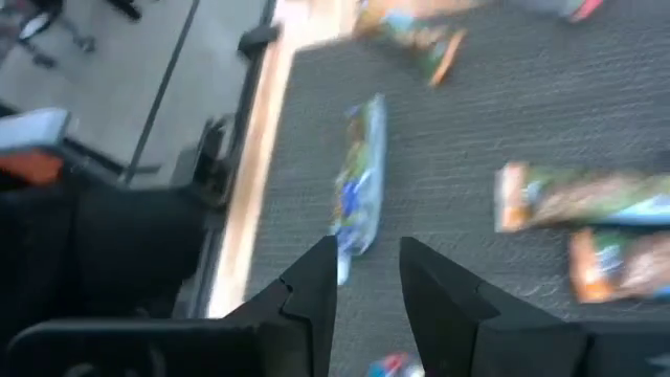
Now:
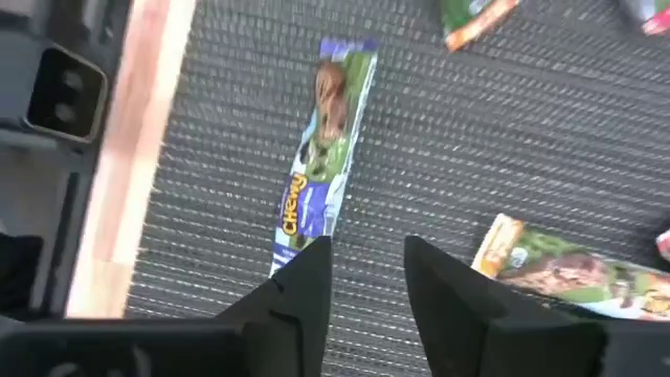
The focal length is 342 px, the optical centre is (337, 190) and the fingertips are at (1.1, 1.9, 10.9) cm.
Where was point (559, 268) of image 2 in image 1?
[571, 189]
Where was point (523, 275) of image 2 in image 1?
[542, 207]
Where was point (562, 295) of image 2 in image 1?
[586, 213]
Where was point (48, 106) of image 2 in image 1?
[203, 179]
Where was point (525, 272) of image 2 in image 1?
[540, 202]
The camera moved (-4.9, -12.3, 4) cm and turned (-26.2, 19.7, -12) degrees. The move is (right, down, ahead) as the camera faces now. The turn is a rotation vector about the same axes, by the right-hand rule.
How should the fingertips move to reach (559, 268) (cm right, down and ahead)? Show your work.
In image 1: (571, 189)
Lens distortion: small
Without the rotation = (571, 189) rotated by (26.2, -19.7, 12) degrees = (448, 70)
Shift in y = 70 - 268 = -198 px
Pixels from centre = 70 - 190 = -120 px
Depth = (focal length * move down - pixels from centre * move ahead) / shift = (342 * (-12.3) - (-120) * 4) / (-198) = (-4206.6 - (-480)) / (-198) = -3726.6 / (-198) = 18.8 cm
Right of the camera = (x - centre x) * depth / focal length = (559 - 337) * 18.8 / 342 = 12.2 cm
Down from the camera = (y - centre y) * depth / focal length = (268 - 190) * 18.8 / 342 = 4.3 cm
From the fingertips = (right, down, depth) - fingertips = (12.2, 4.3, 18.8) - (1.1, 1.9, 10.9) = (11.1, 2.4, 7.9) cm
Between the fingers? no
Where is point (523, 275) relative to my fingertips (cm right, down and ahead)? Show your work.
In image 1: (542, 207)
Lens distortion: small
Without the rotation = (542, 207) rotated by (26.2, -19.7, 12) degrees = (420, 80)
Shift in y = 80 - 275 = -195 px
Pixels from centre = 80 - 190 = -110 px
Depth = (focal length * move down - pixels from centre * move ahead) / shift = (342 * (-12.3) - (-110) * 4) / (-195) = (-4206.6 - (-440)) / (-195) = -3766.6 / (-195) = 19.3 cm
Right of the camera = (x - centre x) * depth / focal length = (523 - 337) * 19.3 / 342 = 10.5 cm
Down from the camera = (y - centre y) * depth / focal length = (275 - 190) * 19.3 / 342 = 4.8 cm
From the fingertips = (right, down, depth) - fingertips = (10.5, 4.8, 19.3) - (1.1, 1.9, 10.9) = (9.4, 2.9, 8.4) cm
Between the fingers? no
